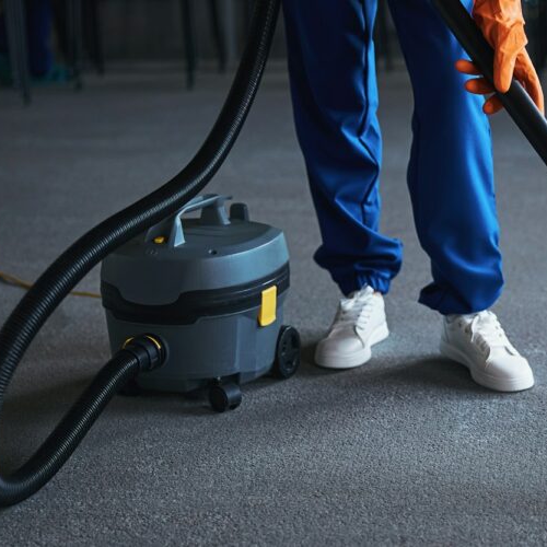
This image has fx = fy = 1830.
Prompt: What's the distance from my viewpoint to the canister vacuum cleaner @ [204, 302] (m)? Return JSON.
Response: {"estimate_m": 3.125}

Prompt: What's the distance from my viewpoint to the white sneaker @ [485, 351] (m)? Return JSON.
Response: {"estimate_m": 3.351}

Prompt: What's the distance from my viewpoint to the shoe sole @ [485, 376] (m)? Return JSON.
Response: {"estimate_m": 3.331}

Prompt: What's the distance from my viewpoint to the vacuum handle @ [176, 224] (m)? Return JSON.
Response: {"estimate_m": 3.144}

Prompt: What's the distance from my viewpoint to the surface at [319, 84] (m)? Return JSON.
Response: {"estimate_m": 3.433}

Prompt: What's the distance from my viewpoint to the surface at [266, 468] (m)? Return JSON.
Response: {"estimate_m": 2.997}

